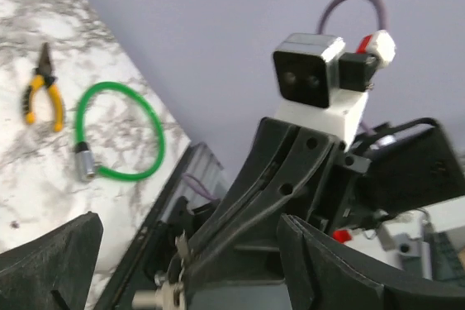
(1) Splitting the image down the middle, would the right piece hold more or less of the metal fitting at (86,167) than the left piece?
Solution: Less.
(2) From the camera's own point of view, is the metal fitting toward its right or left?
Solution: Left.
